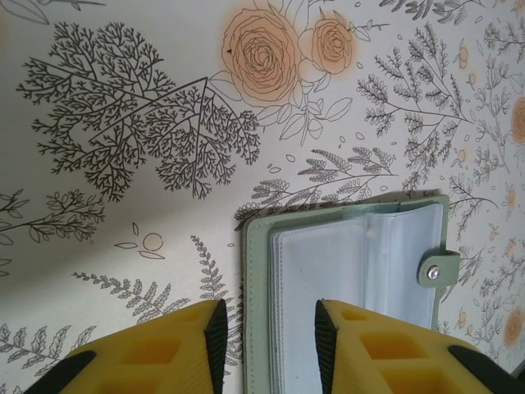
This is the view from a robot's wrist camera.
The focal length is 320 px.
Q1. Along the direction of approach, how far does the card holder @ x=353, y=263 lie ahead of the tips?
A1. 6.6 centimeters along the approach axis.

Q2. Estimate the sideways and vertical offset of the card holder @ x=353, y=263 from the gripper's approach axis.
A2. Move 4.4 centimeters to the right and 3.2 centimeters down.

